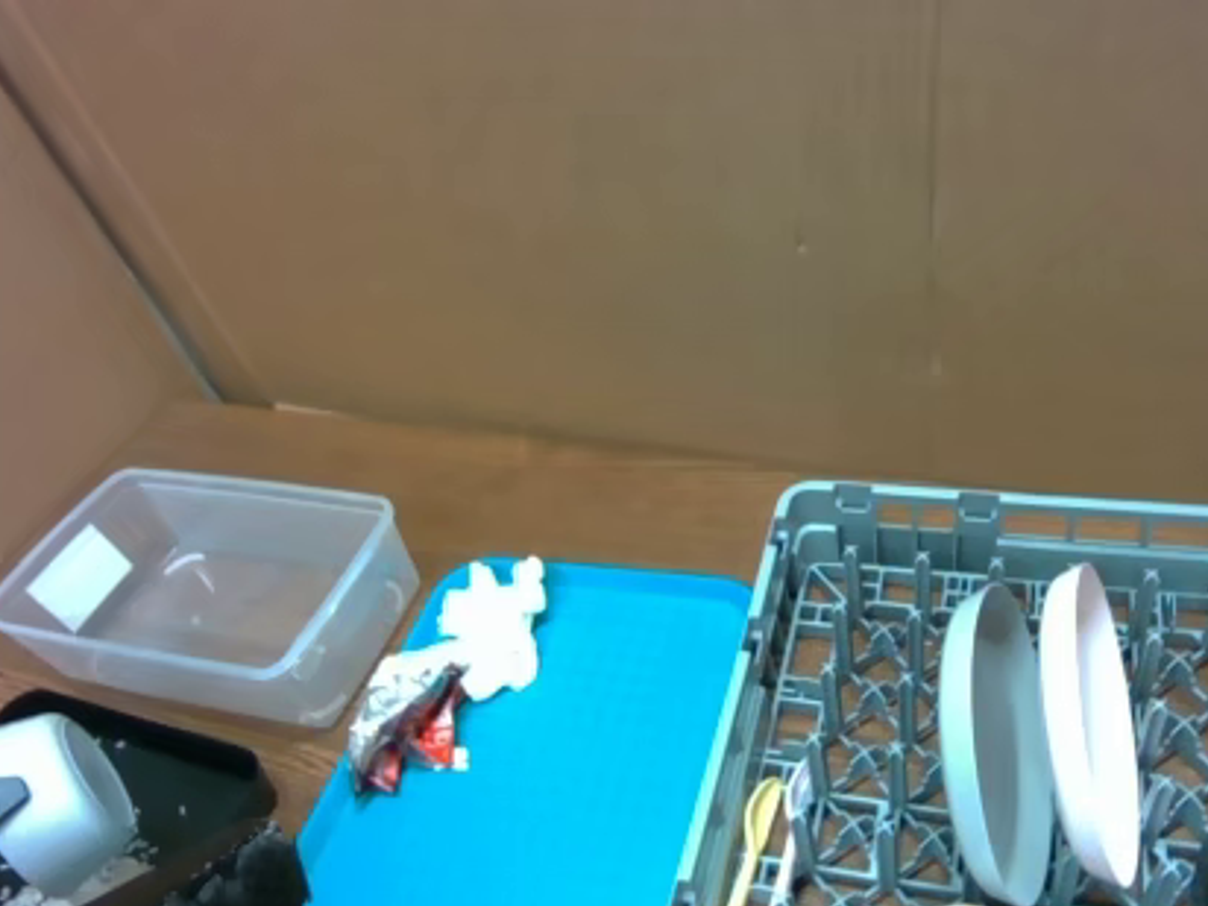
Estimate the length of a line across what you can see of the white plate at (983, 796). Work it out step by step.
True size ≈ 16.8 cm
Edge pixels: (974, 595), (1012, 904)
Apparent size = √((1012 - 974)² + (904 - 595)²) = 311 px
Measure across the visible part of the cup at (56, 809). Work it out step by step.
True size ≈ 10.4 cm
Edge pixels: (13, 723), (89, 875)
Apparent size = √((89 - 13)² + (875 - 723)²) = 170 px
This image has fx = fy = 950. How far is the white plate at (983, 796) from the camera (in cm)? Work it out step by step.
Distance = focal length · true size / apparent size = 950 · 16.8 / 311 = 51.3 cm
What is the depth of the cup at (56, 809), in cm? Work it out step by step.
Distance = focal length · true size / apparent size = 950 · 10.4 / 170 = 58.1 cm
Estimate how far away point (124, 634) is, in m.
0.876
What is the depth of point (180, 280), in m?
1.027
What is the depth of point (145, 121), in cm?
86.6
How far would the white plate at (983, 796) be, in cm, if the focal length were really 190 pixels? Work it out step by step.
Distance = focal length · true size / apparent size = 190 · 16.8 / 311 = 10.3 cm
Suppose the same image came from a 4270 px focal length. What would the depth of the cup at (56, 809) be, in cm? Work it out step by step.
Distance = focal length · true size / apparent size = 4270 · 10.4 / 170 = 261.2 cm
